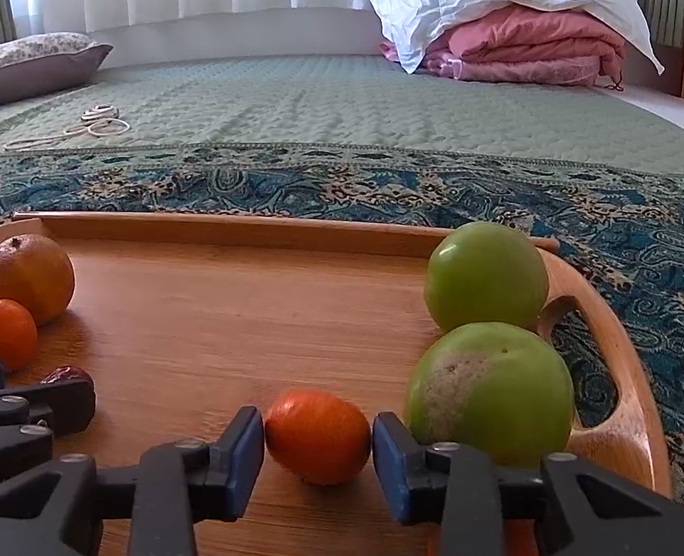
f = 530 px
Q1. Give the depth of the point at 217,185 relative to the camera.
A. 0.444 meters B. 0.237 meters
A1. A.

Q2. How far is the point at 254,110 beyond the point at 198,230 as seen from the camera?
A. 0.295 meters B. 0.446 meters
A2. B.

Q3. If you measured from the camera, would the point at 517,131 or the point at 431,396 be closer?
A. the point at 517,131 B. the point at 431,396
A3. B.

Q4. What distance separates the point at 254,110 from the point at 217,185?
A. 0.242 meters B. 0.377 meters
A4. B.

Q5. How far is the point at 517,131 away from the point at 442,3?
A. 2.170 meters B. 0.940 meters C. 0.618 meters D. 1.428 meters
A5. C.

